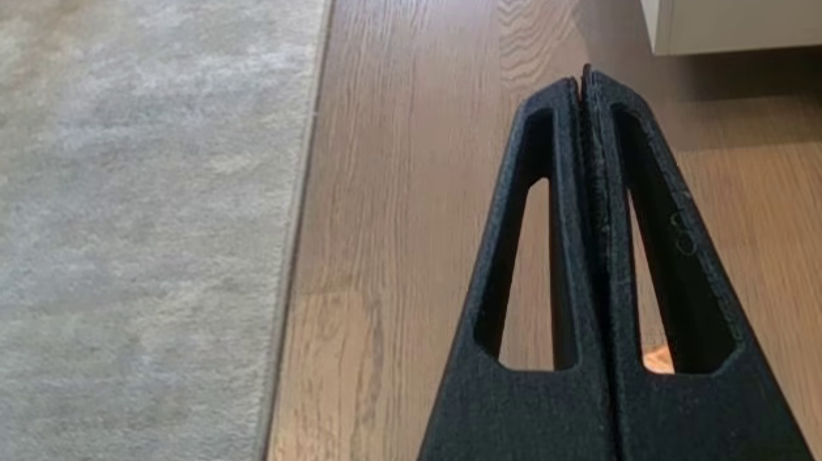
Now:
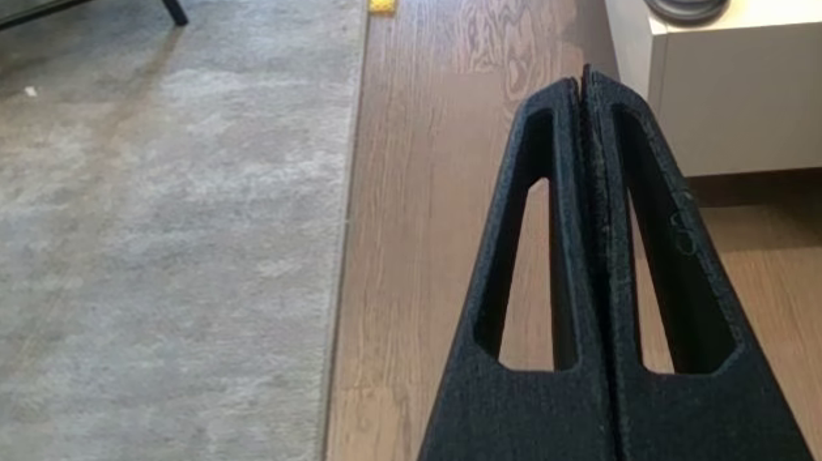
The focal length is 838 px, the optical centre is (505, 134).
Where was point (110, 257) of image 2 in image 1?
[40, 154]
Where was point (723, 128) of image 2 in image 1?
out of view
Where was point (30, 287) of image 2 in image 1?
out of view
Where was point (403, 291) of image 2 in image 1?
[377, 187]
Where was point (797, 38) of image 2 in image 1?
out of view
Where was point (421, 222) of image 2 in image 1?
[400, 114]
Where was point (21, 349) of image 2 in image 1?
out of view
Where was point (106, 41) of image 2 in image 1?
out of view
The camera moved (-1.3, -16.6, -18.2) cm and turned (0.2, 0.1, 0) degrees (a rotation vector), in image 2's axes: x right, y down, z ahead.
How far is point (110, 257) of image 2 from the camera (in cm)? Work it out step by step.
In image 1: (40, 154)
Lens distortion: small
Corrected for the turn = (40, 154) rotated by (-0.2, -0.1, 0) degrees = (38, 157)
Parallax in y = 157 - 257 = -100 px
Pixels from centre = 157 - 134 = 23 px
Depth = (focal length · move down - pixels from centre · move ahead) / parallax = (838 · (-16.6) - 23 · (-18.2)) / (-100) = (-13910.8 - (-418.6)) / (-100) = -13492.2 / (-100) = 134.9 cm
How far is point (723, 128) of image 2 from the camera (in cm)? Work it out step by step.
In image 1: out of view, so can't triangulate
Depth by eye ≈ 119.3 cm
